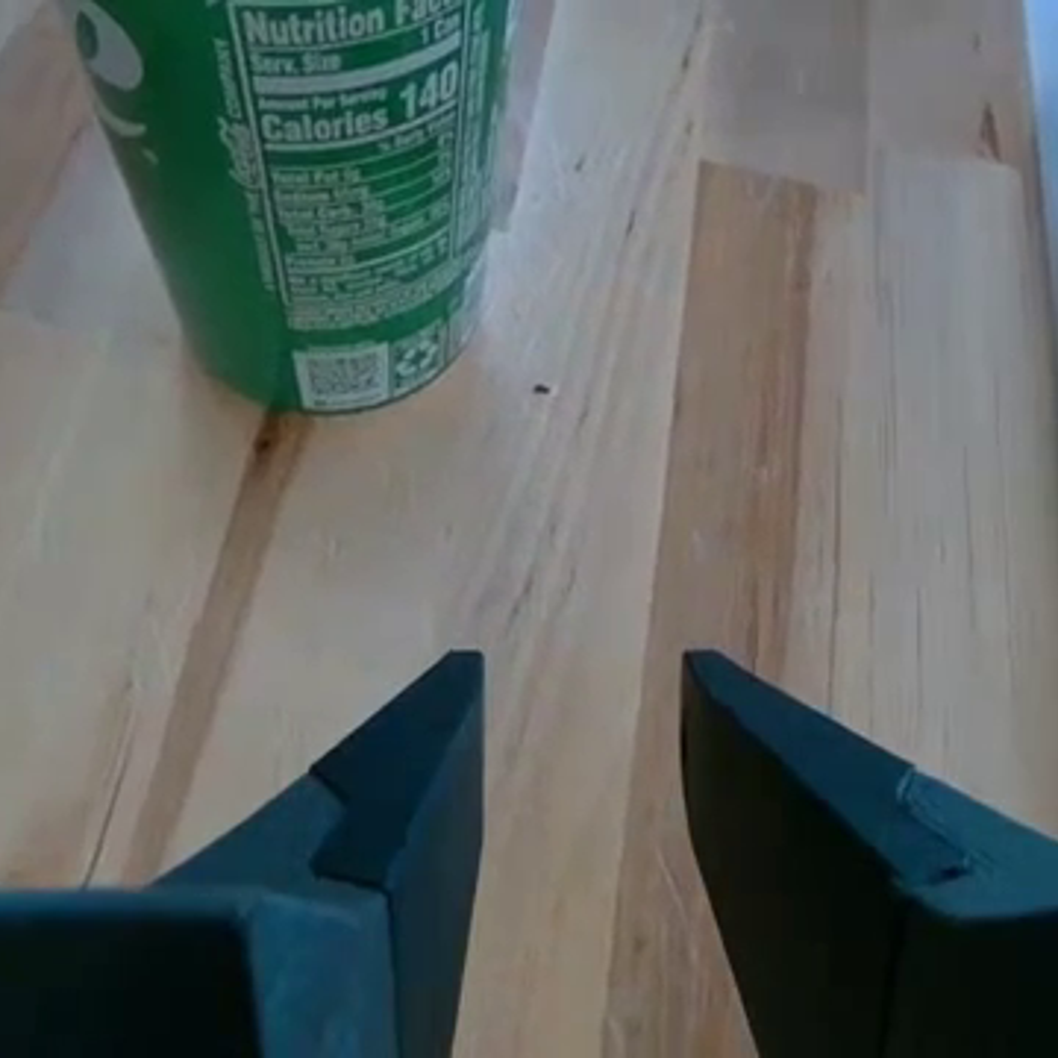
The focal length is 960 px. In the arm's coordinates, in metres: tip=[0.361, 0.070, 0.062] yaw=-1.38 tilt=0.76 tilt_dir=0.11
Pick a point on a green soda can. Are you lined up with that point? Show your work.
Green soda can: at (318, 177)
Where the gripper would land if lowered vertically: (524, 785)
Error right in the image ~ -0.036 m
Error up in the image ~ 0.070 m
Image right, in the arm's axes = (cos(yaw), sin(yaw)) = (cos(-1.38), sin(-1.38)) = (0.190, -0.982)
Image up, in the arm's axes = (-sin(yaw), cos(yaw)) = (0.982, 0.190)
Move = error right * image right + error up * image up = -0.036 * (0.190, -0.982) + 0.070 * (0.982, 0.190) = (0.062, 0.049) m
New position = tip + move = (0.361, 0.070) + (0.062, 0.049) = (0.423, 0.119) m
Distance to move = sqrt(0.062**2 + 0.049**2) = 0.079 m
Lined up (within 0.02 m)? 0.079 >= 0.02, so no
